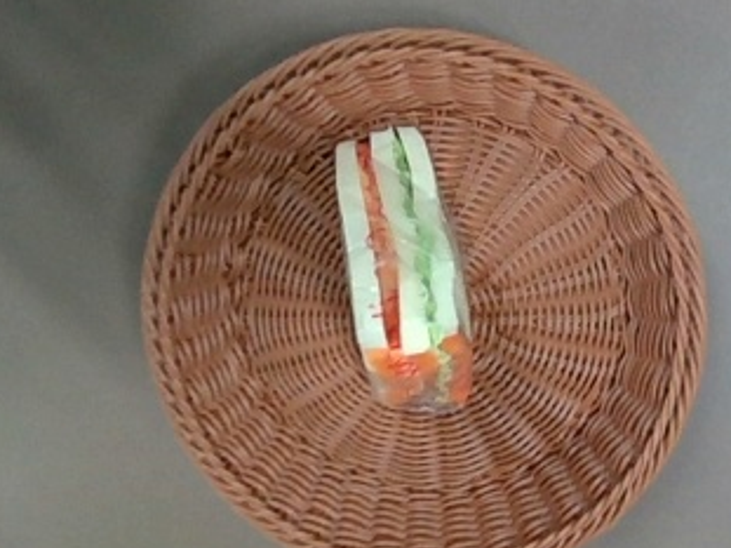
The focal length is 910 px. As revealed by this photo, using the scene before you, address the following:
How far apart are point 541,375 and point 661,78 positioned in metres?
0.173

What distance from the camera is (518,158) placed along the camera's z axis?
48.2 centimetres

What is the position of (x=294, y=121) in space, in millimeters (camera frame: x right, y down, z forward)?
(-35, -80, 487)

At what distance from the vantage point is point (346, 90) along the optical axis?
471 mm

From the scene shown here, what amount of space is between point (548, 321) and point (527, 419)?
59 millimetres

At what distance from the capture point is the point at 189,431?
0.506 metres

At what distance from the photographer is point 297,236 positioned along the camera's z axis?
1.699 feet

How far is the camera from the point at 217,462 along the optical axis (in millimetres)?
506

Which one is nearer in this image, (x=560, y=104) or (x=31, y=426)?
(x=560, y=104)

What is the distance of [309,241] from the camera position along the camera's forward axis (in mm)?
517

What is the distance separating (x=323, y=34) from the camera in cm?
50.6

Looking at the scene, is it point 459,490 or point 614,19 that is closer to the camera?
point 614,19

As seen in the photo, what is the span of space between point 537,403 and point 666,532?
0.374ft

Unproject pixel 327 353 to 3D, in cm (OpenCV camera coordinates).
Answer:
(-2.0, 4.5, 52.2)

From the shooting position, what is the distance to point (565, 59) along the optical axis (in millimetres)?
479

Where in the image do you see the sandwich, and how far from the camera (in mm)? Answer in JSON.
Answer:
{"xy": [400, 274], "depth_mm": 419}

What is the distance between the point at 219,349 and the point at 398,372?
0.146 meters

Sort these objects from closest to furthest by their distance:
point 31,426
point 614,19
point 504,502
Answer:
point 614,19
point 504,502
point 31,426
